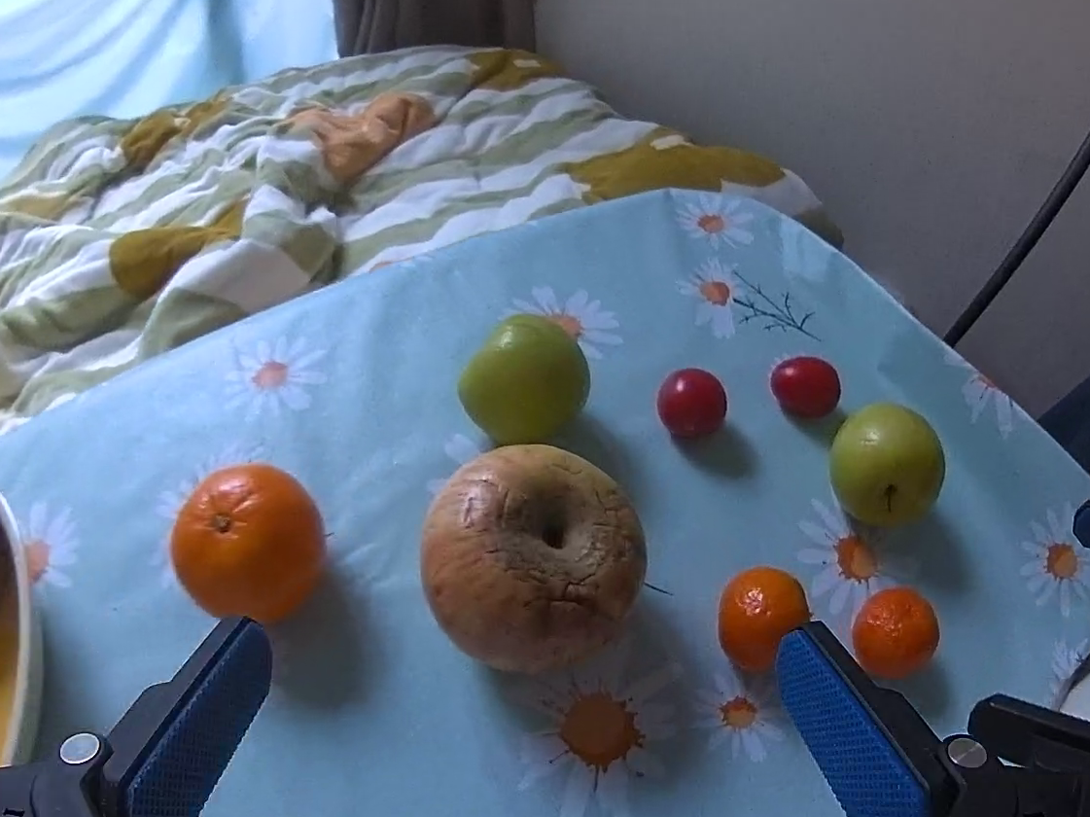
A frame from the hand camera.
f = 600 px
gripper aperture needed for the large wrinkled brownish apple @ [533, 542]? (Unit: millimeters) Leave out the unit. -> 66
